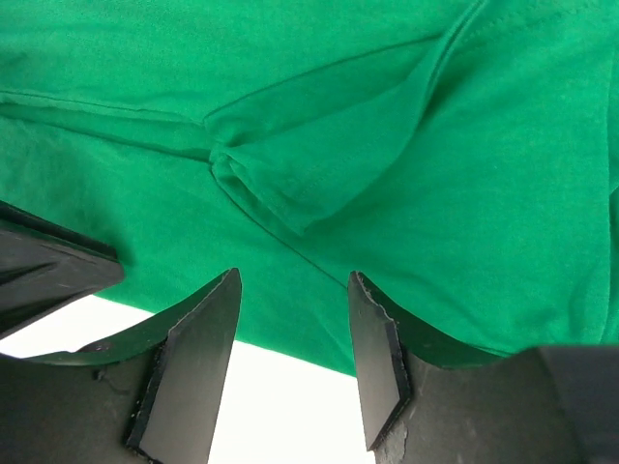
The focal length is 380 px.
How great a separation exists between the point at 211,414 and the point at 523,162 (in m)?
0.153

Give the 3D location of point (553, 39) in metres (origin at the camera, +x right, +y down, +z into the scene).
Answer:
(0.091, -0.074, 0.140)

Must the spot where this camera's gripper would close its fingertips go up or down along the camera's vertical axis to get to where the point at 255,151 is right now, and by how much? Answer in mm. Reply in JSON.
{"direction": "up", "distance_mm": 59}

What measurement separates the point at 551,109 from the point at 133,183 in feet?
0.687

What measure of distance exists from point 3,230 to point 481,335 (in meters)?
0.230

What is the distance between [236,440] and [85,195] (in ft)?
0.611

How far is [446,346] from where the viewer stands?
79mm

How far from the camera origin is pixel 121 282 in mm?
239

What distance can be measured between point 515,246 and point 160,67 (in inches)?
7.53

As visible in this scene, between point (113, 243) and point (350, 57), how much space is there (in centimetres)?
17.4

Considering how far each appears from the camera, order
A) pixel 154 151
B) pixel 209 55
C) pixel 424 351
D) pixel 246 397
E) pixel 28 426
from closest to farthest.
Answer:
pixel 28 426
pixel 424 351
pixel 209 55
pixel 154 151
pixel 246 397

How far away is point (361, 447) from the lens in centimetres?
22.9

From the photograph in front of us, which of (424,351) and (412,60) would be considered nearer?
(424,351)

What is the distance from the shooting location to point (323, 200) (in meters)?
0.183

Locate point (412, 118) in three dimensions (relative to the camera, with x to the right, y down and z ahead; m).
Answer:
(0.043, -0.051, 0.160)

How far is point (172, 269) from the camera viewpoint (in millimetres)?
226

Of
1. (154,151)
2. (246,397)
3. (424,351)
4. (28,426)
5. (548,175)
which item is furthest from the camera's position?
(246,397)

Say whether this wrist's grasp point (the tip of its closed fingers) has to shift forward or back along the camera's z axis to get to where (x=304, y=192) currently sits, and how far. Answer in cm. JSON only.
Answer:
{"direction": "forward", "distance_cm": 3.5}

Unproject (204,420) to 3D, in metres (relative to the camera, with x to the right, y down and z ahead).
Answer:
(-0.028, 0.049, 0.100)

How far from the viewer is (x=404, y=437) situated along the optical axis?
0.234ft

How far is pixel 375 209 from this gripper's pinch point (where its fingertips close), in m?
0.058

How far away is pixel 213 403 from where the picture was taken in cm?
11.0

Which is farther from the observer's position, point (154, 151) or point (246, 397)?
point (246, 397)

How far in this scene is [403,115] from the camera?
16.5cm

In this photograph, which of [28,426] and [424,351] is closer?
[28,426]

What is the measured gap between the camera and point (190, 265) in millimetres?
222

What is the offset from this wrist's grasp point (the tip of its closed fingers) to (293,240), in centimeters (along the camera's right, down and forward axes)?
(-0.2, -1.5, 4.8)
